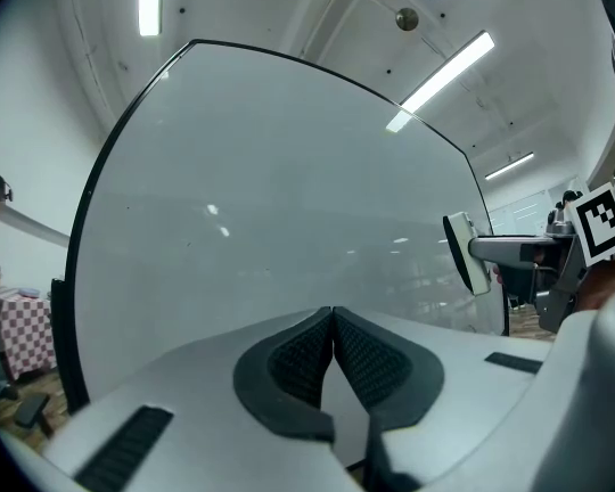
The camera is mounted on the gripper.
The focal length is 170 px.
closest to cam between point [190, 300] and point [363, 345]? Reply in plain English.
It's point [363, 345].
checking depth order, point [452, 134] or the eraser at pixel [461, 252] nearer the camera? Reply in plain English.
The eraser at pixel [461, 252] is closer to the camera.
Measure how far point [317, 326] and the eraser at pixel [461, 252] are from each other. (in cm) Reply in plain English.
~20.0 centimetres
How far back from point [312, 367] is point [457, 121] along the optical axis? (in cm) Reply in plain English.
About 160.5 centimetres.
